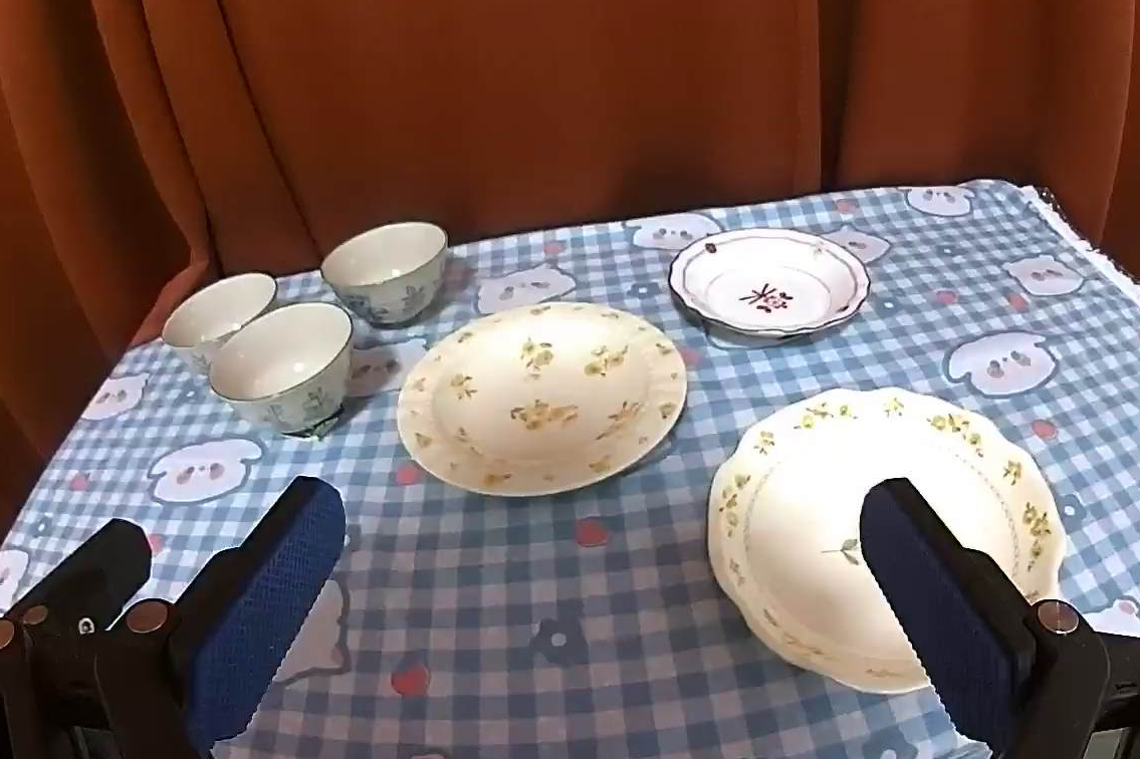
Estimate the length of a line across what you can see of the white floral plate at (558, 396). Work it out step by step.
Real size: about 20.3 cm
Edge pixels: (398, 419), (686, 379)
Apparent size = sqrt((686 - 398)^2 + (419 - 379)^2) = 291 px
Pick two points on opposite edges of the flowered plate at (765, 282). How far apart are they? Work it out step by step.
Real size: about 17.5 cm
Edge pixels: (670, 283), (869, 283)
Apparent size = 869 - 670 = 199 px
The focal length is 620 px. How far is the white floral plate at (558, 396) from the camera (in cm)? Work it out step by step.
Distance = focal length * real size / apparent size = 620 * 20.3 / 291 = 43.3 cm
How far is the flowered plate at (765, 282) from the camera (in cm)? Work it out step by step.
Distance = focal length * real size / apparent size = 620 * 17.5 / 199 = 54.5 cm
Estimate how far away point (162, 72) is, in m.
0.495
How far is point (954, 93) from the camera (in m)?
0.646
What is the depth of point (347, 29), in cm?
53.5
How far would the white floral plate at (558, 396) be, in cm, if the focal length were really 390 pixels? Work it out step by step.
Distance = focal length * real size / apparent size = 390 * 20.3 / 291 = 27.2 cm
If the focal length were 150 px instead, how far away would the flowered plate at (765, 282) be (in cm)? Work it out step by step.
Distance = focal length * real size / apparent size = 150 * 17.5 / 199 = 13.2 cm
